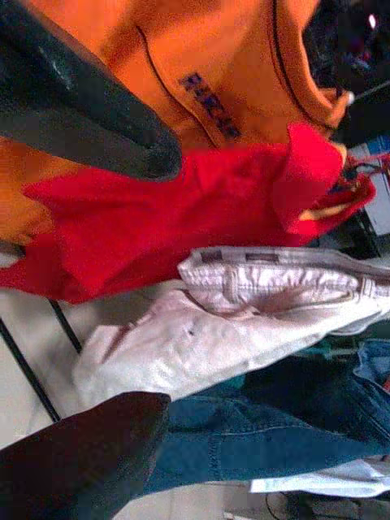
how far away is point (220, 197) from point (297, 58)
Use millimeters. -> 151 mm
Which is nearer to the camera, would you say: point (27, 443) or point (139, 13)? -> Point (27, 443)
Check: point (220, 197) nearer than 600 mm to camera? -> Yes
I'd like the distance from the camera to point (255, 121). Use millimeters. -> 396 mm
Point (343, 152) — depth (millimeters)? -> 308 mm
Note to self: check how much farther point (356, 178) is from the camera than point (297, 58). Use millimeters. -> 104 mm
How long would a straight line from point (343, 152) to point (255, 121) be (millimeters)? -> 129 mm
